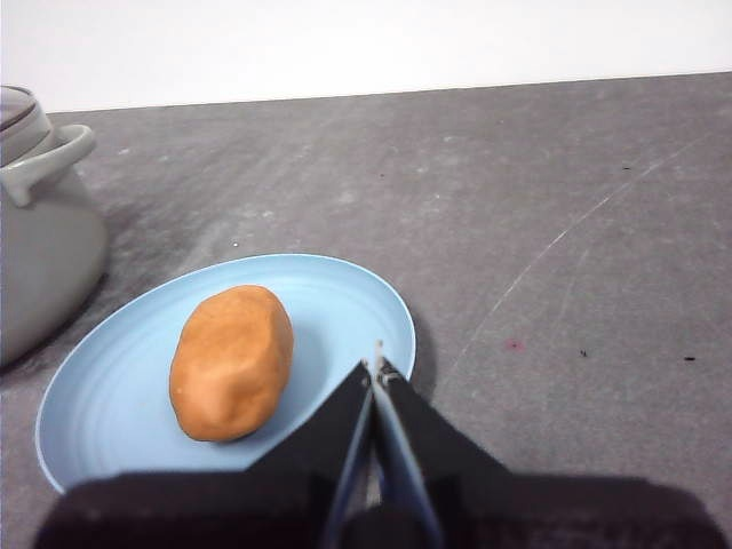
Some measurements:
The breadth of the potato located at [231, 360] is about 0.056 m.
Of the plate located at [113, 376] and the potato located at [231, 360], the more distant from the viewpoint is the plate.
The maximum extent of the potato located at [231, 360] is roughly 0.081 m.
